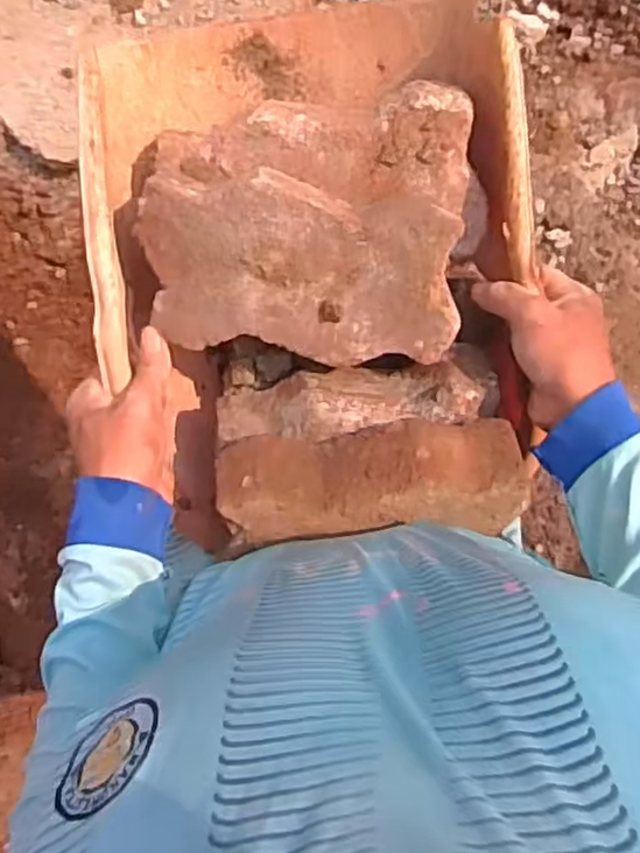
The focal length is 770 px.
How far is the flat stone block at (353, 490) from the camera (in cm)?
50.2
